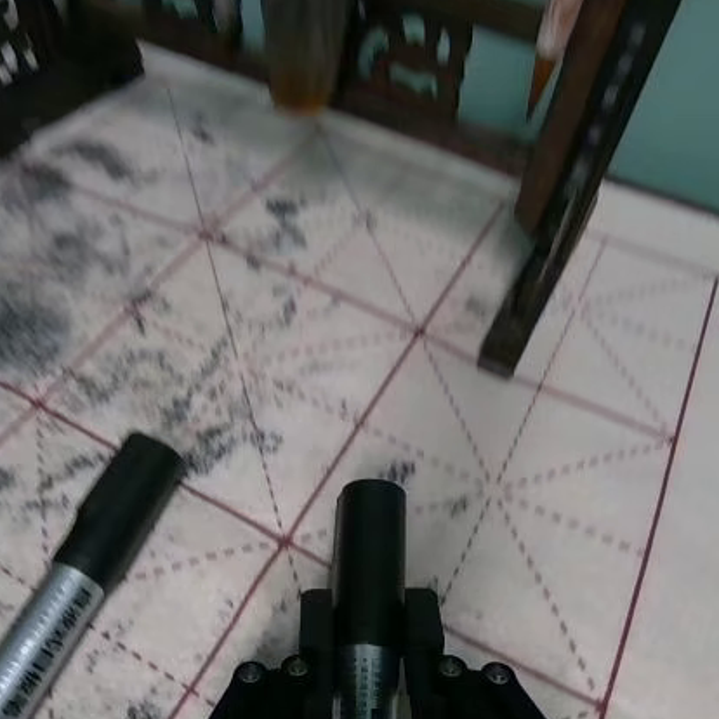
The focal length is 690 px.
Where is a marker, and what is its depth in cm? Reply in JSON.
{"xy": [118, 514], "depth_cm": 19.6}
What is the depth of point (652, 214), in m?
0.324
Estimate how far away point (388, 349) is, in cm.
26.0
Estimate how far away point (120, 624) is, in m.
0.193
